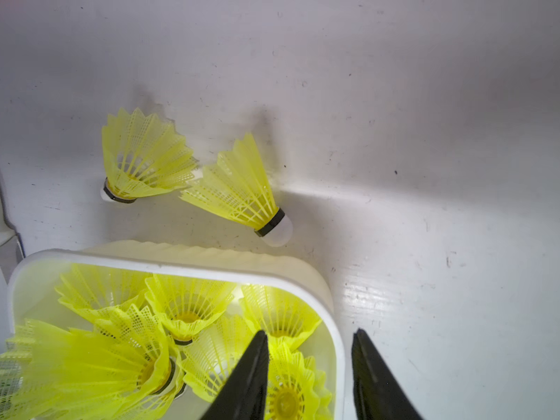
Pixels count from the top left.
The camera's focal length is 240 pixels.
### If the gripper sweeps from the far right of the camera view to the far left, does it pass the shuttlecock located at (149, 162) before or after passing its current position?
after

### Relative to the white storage box located at (27, 299), is the camera's pointing error a leftward one?
no

